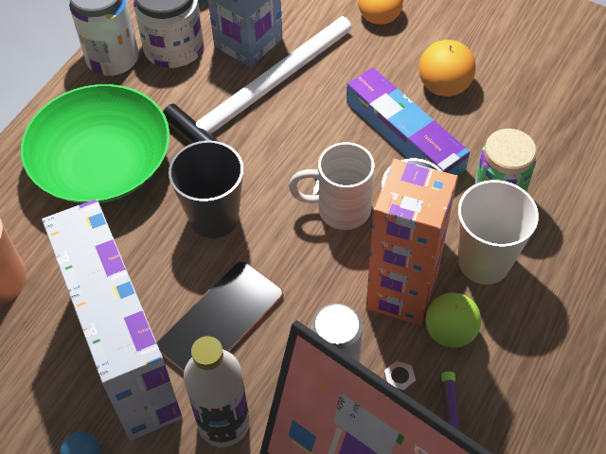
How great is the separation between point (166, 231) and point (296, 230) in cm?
16.7

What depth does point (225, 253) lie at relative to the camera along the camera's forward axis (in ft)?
3.933

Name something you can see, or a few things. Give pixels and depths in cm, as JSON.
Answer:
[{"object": "cup", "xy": [208, 180], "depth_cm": 121.4}, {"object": "box", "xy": [404, 123], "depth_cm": 125.5}]

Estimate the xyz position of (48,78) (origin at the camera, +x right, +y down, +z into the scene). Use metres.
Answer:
(-0.646, -0.376, 2.424)

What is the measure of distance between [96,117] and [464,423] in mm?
635

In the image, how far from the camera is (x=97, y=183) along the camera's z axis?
125.6 centimetres

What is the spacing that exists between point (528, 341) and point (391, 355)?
0.163m

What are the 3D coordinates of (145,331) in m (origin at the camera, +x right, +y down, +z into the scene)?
(-0.159, 0.105, 0.961)

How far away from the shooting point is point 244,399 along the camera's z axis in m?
1.012

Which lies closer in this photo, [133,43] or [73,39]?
[133,43]

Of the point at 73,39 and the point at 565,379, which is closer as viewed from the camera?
the point at 565,379

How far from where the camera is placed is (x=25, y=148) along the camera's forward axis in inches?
48.59

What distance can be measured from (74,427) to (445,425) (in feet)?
1.482

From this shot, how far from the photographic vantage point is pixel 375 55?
1375 mm

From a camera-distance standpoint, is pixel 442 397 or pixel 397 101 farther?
pixel 397 101

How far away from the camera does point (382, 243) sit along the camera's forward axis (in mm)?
1018

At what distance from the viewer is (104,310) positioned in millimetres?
975

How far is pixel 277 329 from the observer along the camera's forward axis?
3.739ft
